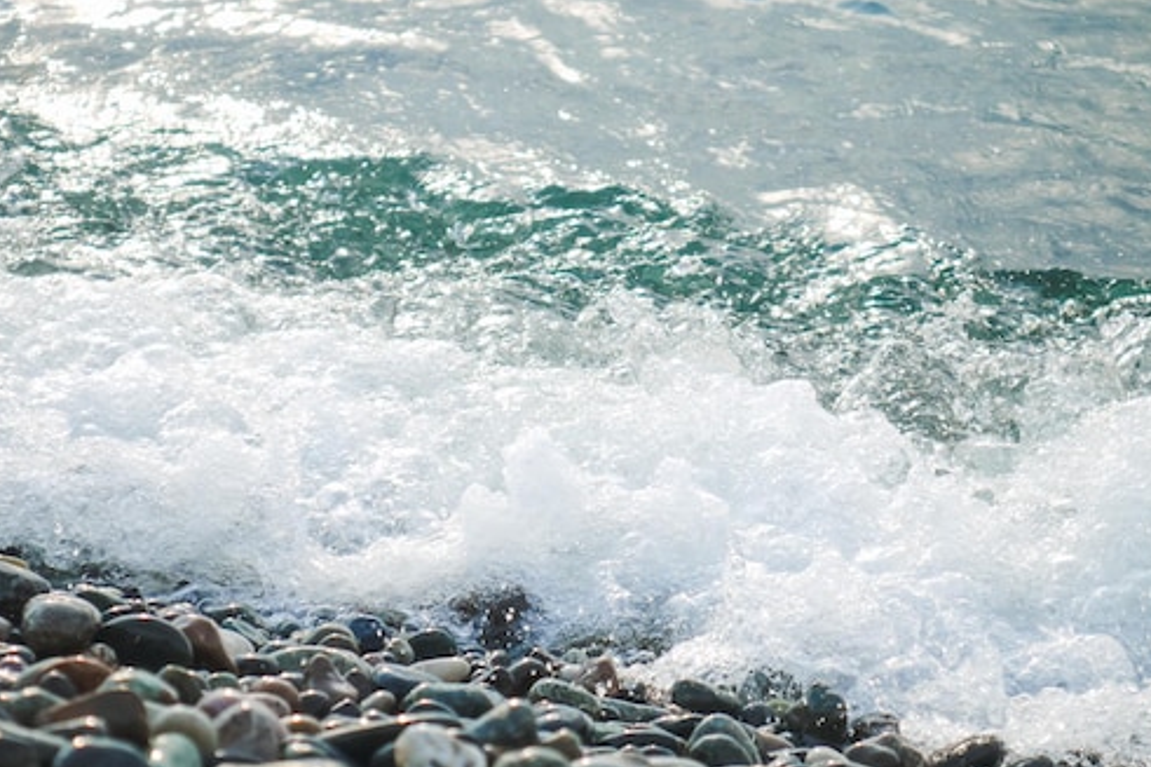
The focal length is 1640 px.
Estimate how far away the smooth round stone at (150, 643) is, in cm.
301.6
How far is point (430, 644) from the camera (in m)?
3.523
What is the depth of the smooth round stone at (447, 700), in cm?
286.7
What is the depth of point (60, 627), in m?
3.012
